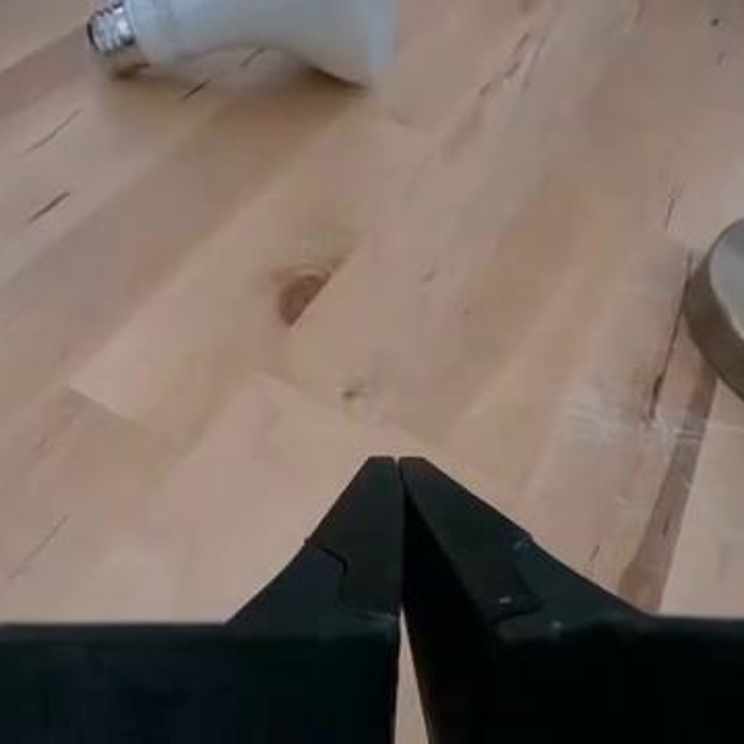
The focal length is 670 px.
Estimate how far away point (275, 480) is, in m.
0.187
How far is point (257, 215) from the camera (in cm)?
24.9
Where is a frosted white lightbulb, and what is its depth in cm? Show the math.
Position in the image: (149, 32)
Edges: (91, 42), (393, 42)
Apparent size = 393 - 91 = 302 px
Physical size ≈ 12.9 cm
Depth = focal length · physical size / apparent size = 670 · 12.9 / 302 = 28.6 cm
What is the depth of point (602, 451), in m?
0.205
